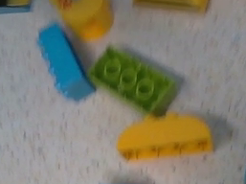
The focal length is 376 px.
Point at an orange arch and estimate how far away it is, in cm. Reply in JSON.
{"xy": [165, 137], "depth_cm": 24.8}
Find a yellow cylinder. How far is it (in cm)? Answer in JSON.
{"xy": [83, 4], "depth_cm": 31.3}
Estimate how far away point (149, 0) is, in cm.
31.9
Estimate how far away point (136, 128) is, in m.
0.26
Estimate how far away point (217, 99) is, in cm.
27.9
